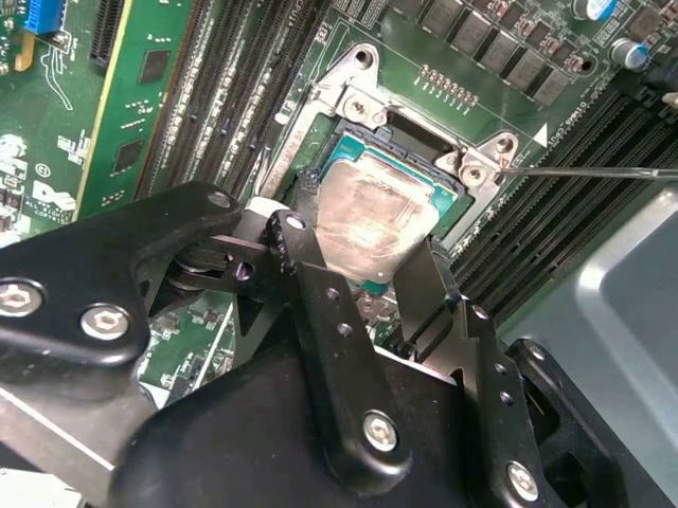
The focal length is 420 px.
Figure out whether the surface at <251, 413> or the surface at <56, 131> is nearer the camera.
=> The surface at <251, 413>.
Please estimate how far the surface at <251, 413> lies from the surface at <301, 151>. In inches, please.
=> Around 4.0 in, point to point.
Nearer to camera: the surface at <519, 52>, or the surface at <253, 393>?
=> The surface at <253, 393>, it seems.
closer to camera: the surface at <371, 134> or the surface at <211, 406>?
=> the surface at <211, 406>
